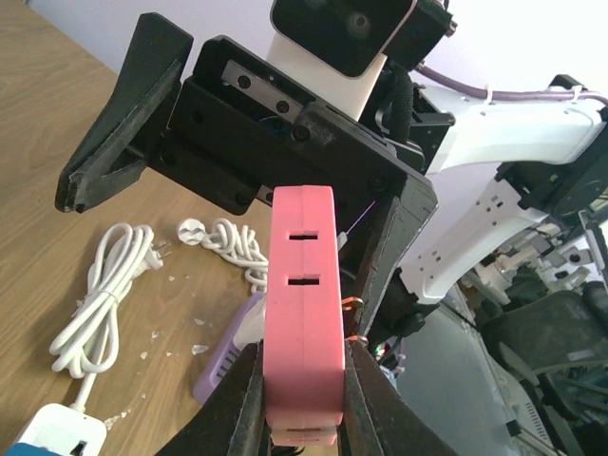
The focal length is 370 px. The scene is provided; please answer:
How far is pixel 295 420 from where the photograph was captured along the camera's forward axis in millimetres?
76

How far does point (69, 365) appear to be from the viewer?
288 millimetres

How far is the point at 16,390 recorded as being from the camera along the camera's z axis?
0.271 m

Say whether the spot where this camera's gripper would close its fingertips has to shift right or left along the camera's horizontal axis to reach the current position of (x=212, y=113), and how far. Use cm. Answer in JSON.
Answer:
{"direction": "left", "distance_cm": 4.1}

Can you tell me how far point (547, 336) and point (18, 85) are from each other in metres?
2.332

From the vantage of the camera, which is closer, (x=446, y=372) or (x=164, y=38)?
(x=164, y=38)

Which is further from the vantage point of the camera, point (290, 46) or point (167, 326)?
point (167, 326)

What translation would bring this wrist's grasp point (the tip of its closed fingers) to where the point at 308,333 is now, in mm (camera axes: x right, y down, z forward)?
(0, -14, -20)

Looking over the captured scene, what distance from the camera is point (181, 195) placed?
558mm

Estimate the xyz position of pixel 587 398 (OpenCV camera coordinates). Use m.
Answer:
(2.428, 1.419, 3.144)

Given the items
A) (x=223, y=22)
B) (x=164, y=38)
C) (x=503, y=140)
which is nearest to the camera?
(x=164, y=38)

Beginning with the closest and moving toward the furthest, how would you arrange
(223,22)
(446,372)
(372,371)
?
1. (372,371)
2. (223,22)
3. (446,372)

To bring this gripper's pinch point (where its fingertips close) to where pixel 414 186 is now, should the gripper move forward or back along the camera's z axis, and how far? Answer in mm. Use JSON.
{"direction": "forward", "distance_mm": 60}

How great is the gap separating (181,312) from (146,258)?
0.072m

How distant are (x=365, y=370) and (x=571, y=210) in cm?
43.6

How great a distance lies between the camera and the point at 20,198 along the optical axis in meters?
0.373

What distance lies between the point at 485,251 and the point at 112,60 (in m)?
0.707

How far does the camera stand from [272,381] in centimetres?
7.2

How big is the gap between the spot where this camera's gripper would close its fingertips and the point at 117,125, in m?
0.088

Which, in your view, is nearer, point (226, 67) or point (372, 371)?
point (372, 371)

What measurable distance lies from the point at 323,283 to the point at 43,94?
22.54 inches

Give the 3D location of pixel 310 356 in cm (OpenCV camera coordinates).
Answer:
(0.1, 2.4, 7.3)

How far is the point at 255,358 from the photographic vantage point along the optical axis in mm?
81

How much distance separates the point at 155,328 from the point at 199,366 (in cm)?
6.1

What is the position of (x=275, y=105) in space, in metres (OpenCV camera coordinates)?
(-0.012, -0.057, 0.167)

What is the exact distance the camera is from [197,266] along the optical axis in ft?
1.584

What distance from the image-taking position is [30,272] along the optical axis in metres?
0.333
